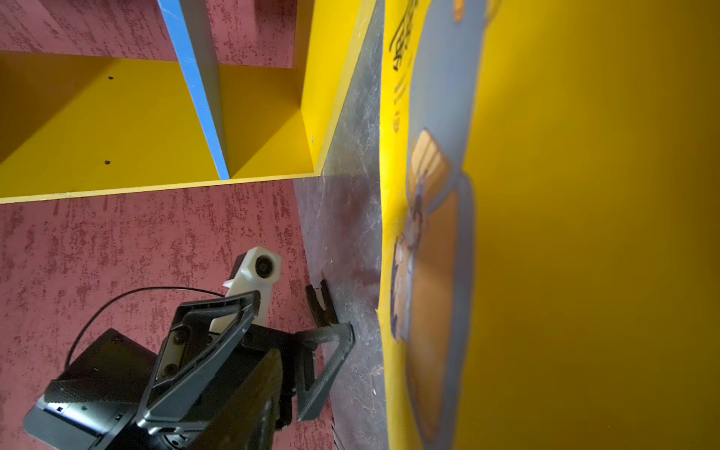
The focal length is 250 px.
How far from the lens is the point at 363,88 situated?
0.228m

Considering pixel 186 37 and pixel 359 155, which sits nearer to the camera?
pixel 186 37

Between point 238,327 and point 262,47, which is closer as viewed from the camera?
point 238,327

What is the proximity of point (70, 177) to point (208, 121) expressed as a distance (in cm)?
20.4

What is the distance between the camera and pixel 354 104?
0.250 metres

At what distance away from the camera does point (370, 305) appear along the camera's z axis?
27.9cm

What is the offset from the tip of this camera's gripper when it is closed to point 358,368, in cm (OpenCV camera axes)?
(0.5, 14.4, 25.4)

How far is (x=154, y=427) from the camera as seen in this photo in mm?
139

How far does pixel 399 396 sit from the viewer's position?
6.8 centimetres

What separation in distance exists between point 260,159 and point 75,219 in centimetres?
54.3

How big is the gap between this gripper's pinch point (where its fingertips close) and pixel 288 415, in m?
0.170

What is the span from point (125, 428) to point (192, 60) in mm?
274

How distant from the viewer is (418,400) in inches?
5.15

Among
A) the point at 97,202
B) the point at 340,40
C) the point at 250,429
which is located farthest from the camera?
the point at 97,202

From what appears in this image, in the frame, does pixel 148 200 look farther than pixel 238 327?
Yes

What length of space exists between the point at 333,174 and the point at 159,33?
41.1cm

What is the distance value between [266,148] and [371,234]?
0.233m

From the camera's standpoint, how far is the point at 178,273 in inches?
23.90

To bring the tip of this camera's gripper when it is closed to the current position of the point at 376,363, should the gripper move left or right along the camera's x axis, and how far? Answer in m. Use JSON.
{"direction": "right", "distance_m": 0.025}

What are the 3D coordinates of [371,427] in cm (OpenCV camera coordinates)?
(2.1, 25.2, 32.4)

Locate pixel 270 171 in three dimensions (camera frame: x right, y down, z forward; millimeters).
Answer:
(-127, -66, 377)

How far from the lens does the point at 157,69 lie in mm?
378

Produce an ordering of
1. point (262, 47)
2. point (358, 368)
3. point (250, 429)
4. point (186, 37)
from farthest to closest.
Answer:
1. point (262, 47)
2. point (358, 368)
3. point (186, 37)
4. point (250, 429)

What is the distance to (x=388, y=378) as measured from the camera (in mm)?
74

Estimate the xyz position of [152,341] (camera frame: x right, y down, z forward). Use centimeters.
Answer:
(-44.8, 25.3, 55.5)

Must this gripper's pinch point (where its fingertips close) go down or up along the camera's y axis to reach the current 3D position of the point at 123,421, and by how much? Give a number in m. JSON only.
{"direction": "down", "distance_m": 0.096}

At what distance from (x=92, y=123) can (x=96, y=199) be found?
39.3 cm
